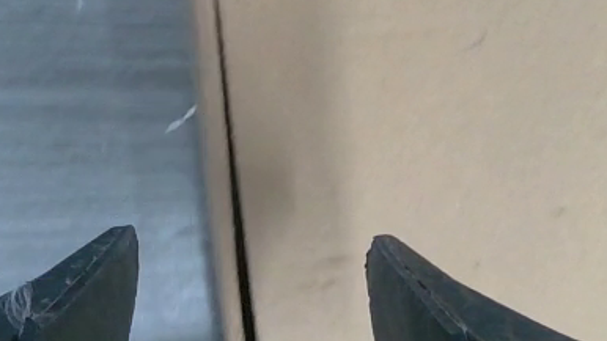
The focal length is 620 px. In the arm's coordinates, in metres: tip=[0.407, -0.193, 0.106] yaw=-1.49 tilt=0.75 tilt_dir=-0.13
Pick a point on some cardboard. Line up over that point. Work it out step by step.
Cardboard: pixel (491, 69)
Where the gripper would land: (227, 211)
Gap right in the picture ~ 0.079 m
Gap up in the picture ~ 0.041 m
Picture right, in the arm's axes = (cos(yaw), sin(yaw)) = (cos(-1.49), sin(-1.49)) = (0.081, -0.997)
Picture up, in the arm's axes = (-sin(yaw), cos(yaw)) = (0.997, 0.081)
Move = gap right * picture right + gap up * picture up = 0.079 * (0.081, -0.997) + 0.041 * (0.997, 0.081) = (0.047, -0.075) m
Target = tip + move = (0.407, -0.193) + (0.047, -0.075) = (0.454, -0.268) m
Distance to move = sqrt(0.047**2 + (-0.075)**2) = 0.089 m
Lined up before moving (within 0.02 m)? 0.089 >= 0.02, so no
